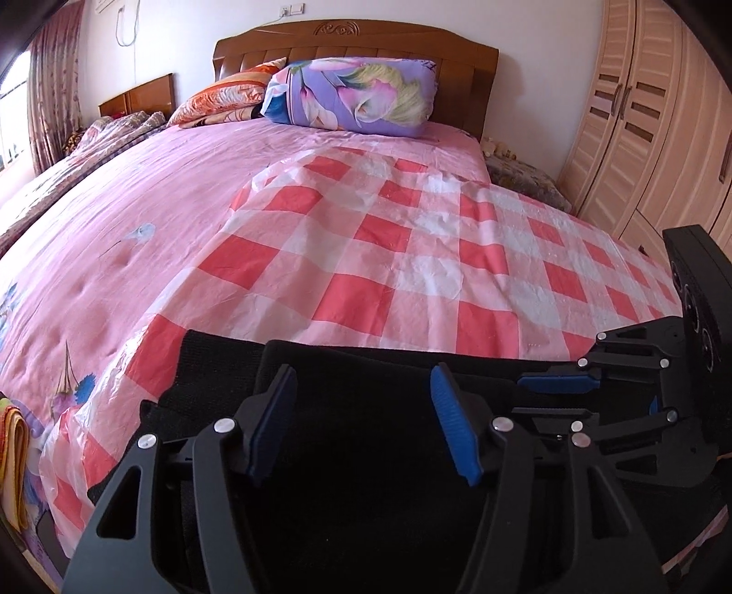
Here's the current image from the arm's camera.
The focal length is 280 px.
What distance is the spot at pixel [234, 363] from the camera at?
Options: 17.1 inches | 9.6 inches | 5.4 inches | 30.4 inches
5.4 inches
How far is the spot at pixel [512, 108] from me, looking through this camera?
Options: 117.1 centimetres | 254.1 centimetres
117.1 centimetres
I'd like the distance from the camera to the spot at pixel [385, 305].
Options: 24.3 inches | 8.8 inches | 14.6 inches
8.8 inches
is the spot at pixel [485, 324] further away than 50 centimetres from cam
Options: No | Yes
No
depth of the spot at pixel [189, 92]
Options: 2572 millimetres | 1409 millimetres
1409 millimetres
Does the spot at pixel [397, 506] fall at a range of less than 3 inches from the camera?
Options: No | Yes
No
